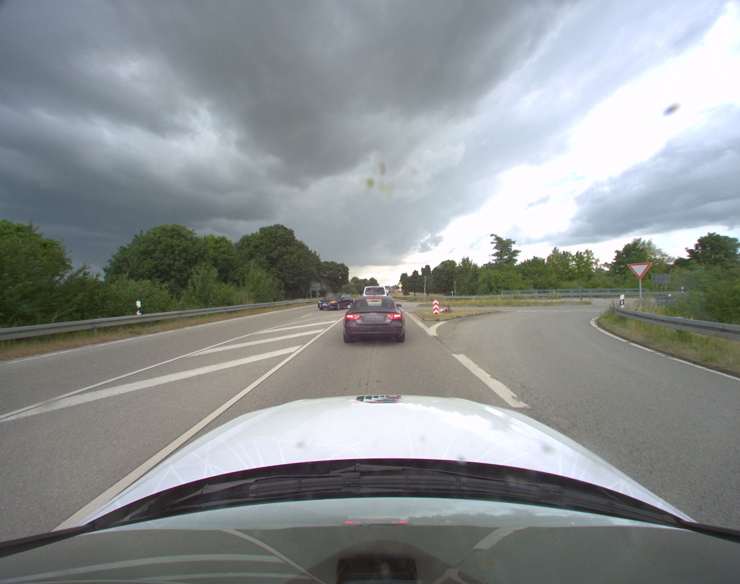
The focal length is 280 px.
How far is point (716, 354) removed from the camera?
574cm

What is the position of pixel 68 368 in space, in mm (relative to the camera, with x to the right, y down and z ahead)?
(-6536, 1638, 5897)

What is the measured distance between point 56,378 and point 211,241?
143 ft

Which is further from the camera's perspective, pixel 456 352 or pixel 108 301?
pixel 108 301

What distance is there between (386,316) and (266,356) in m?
3.15

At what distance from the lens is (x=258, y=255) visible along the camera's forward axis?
40180mm

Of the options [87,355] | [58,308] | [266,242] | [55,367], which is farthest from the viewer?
[266,242]

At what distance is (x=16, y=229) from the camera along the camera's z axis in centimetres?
2538

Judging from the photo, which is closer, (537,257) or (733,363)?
(733,363)

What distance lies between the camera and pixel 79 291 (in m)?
10.9

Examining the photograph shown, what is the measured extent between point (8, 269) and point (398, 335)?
491 inches

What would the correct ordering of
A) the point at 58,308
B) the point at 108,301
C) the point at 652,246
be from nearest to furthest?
the point at 58,308 → the point at 108,301 → the point at 652,246

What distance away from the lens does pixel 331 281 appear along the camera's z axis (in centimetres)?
7330

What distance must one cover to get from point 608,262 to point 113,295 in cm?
6135

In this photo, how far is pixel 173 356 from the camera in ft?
22.5

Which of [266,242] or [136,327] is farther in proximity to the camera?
[266,242]

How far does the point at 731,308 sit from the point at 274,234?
143 feet

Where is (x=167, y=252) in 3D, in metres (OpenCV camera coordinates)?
(-23.03, -4.15, 30.69)

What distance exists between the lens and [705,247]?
39472 mm

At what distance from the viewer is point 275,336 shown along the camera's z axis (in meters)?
9.83

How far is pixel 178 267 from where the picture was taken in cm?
3124

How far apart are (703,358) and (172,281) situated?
3763 cm

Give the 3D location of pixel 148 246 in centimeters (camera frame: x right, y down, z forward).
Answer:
(-2492, -474, 3040)
